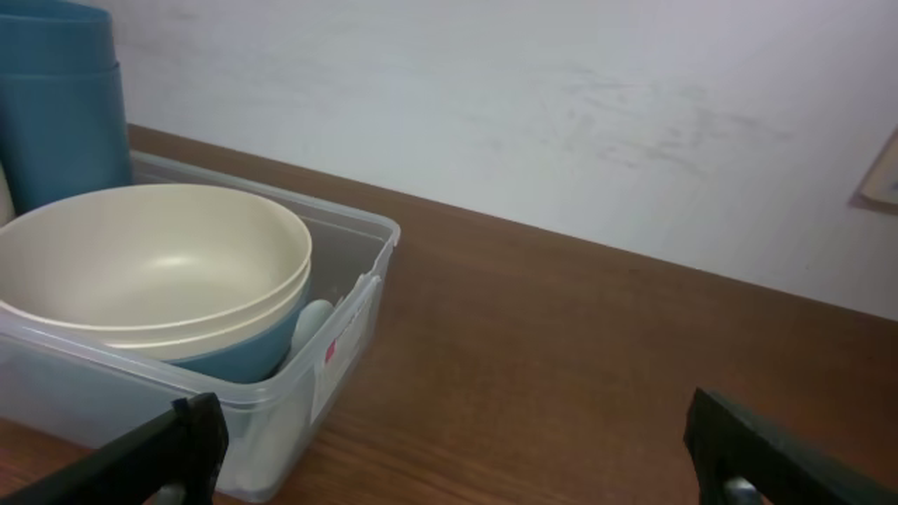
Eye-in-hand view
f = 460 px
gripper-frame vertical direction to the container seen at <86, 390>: down
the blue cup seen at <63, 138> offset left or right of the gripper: 24 cm to the left
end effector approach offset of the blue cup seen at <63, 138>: 21 cm
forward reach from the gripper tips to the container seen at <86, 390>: 9 cm
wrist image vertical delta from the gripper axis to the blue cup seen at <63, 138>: 2 cm up
